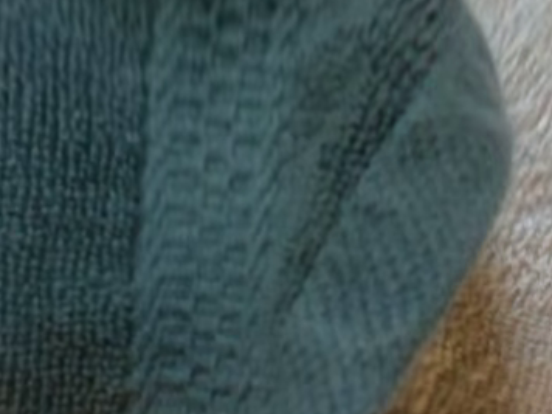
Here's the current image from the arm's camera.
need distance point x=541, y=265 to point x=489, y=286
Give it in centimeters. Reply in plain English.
Close to 1.3 cm.

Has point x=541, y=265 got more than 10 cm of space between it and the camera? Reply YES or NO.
YES.

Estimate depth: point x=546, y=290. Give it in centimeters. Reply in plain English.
Roughly 22.3 cm.

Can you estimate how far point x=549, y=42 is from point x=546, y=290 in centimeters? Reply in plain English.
Best guess: 5.7 cm.

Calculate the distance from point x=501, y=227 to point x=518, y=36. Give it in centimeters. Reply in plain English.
Looks like 4.3 cm.

